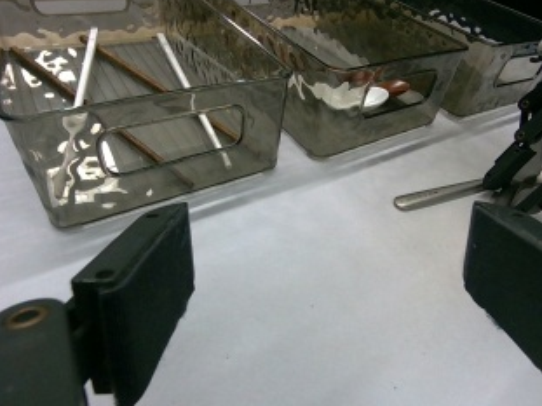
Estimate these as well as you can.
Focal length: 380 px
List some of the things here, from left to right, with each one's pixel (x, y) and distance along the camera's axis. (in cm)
- brown chopstick: [21, 58]; 34.2 cm
- white stick: [91, 44]; 35.2 cm
- brown chopstick: [133, 140]; 27.9 cm
- brown chopstick: [152, 84]; 34.0 cm
- white stick: [162, 39]; 40.9 cm
- brown spoon: [394, 87]; 32.1 cm

